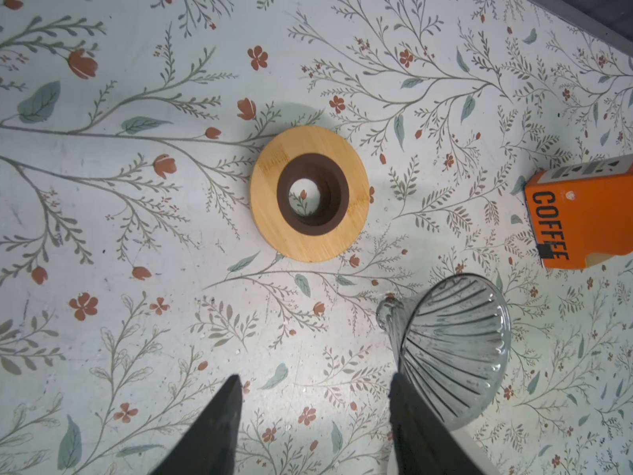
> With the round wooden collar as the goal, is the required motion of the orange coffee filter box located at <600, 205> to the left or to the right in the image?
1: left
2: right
1
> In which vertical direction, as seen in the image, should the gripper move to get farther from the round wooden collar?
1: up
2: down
2
